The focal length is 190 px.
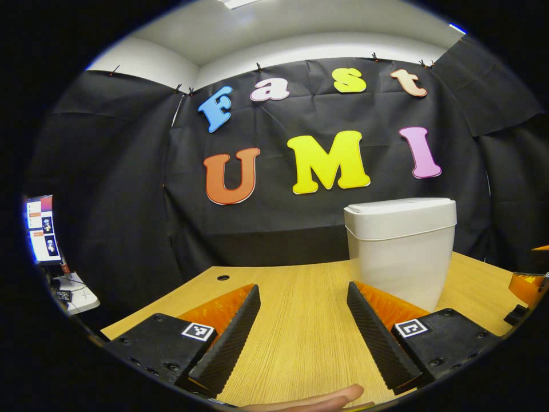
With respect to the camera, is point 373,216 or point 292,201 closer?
point 373,216

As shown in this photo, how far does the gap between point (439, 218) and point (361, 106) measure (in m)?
0.790

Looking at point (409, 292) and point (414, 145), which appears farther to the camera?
point (414, 145)

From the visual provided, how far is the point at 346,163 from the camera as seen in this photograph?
70.3 cm

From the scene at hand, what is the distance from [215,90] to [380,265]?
1.187m

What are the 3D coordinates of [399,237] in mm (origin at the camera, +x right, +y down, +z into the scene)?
(171, 50, 206)

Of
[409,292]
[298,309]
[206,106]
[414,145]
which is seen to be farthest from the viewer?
[206,106]

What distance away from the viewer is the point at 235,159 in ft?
2.656

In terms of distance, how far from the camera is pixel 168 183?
83.2 cm

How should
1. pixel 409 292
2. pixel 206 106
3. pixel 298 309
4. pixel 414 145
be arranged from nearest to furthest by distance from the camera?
pixel 409 292, pixel 298 309, pixel 414 145, pixel 206 106

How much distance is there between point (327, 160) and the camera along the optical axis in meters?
0.728

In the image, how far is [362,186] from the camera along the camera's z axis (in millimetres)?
676

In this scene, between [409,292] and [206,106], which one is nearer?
[409,292]

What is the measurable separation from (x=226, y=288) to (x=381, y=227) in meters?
0.514

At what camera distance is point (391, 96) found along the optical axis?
2.073 feet

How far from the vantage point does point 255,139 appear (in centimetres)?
80.0

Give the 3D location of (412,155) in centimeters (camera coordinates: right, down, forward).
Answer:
(59.4, -26.3, 60.7)

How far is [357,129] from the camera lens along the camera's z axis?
0.702 meters

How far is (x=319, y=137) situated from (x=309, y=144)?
0.194 feet

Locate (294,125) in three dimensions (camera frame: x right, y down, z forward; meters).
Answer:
(0.079, -0.428, 0.774)

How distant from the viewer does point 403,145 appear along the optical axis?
0.622 meters

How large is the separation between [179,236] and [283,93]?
0.969 meters

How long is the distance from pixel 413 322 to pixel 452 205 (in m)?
0.245
